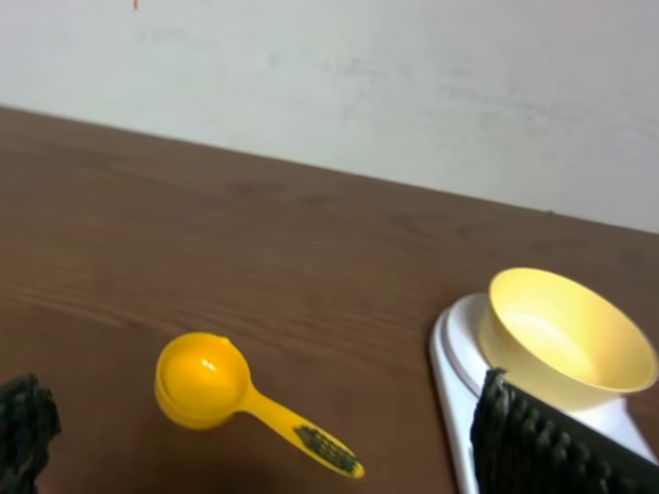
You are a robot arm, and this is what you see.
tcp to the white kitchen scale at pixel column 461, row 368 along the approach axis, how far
199 millimetres
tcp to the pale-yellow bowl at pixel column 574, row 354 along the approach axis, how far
210 millimetres
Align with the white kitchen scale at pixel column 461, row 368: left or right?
Right
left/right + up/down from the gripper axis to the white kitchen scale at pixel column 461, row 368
152 millimetres to the right / 165 millimetres down
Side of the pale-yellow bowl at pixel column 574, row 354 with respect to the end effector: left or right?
Right
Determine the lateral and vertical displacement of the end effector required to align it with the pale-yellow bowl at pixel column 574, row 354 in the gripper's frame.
246 millimetres to the right / 161 millimetres down
